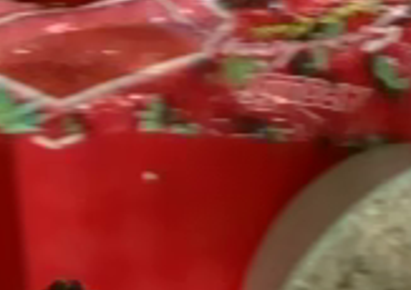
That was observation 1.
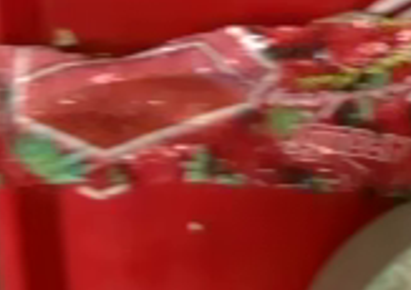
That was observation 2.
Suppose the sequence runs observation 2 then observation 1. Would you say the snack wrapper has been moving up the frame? yes
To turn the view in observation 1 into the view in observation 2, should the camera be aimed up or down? up
